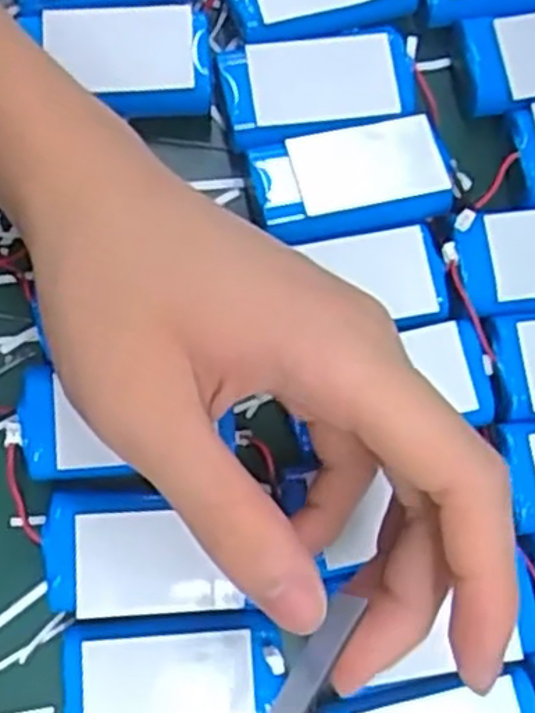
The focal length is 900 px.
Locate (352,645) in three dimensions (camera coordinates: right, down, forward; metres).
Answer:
(0.020, 0.069, 0.219)

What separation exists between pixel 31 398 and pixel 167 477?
0.317 feet

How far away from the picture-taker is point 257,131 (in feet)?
1.011

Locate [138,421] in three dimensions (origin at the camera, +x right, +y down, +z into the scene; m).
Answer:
(-0.029, 0.015, 0.203)

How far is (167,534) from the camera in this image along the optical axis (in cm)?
27.9

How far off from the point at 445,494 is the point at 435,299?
119 mm

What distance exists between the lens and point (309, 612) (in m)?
0.209

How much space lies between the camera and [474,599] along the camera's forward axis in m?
0.198

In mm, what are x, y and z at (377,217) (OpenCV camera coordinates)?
(37, -47, 302)

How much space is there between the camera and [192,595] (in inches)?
10.93

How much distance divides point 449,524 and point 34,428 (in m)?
0.143

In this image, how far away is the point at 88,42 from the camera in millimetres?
300

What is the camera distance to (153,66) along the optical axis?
29.7 cm

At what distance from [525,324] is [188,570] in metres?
0.137

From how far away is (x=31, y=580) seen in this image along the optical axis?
0.291 metres

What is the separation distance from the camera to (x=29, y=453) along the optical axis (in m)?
0.286

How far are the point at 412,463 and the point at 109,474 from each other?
0.122 metres

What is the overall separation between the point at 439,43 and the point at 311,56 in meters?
0.052
